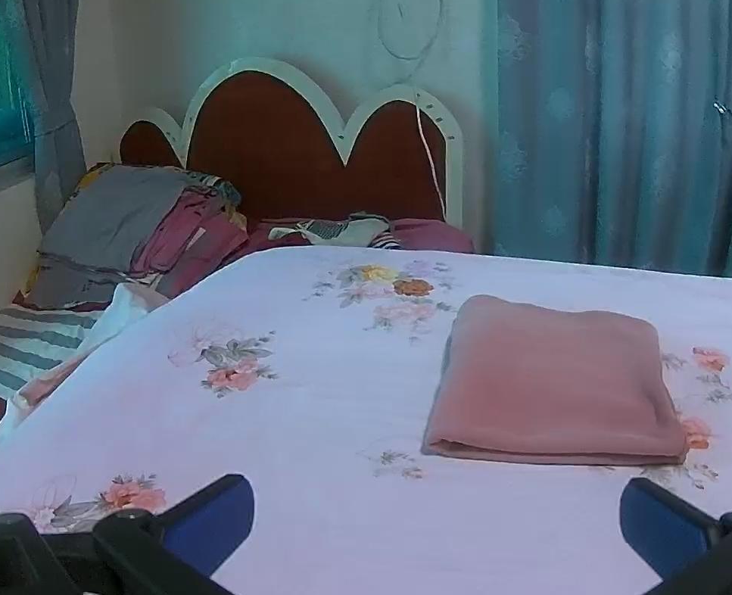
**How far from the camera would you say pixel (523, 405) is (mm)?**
~525 mm.

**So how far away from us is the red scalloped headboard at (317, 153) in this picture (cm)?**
~189.6 cm.

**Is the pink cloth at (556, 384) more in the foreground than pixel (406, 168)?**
Yes.

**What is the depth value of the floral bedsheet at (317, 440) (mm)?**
~530 mm.

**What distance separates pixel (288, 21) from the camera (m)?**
~1.804 m.

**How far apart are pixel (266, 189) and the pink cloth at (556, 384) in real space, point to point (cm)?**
~162.5 cm.

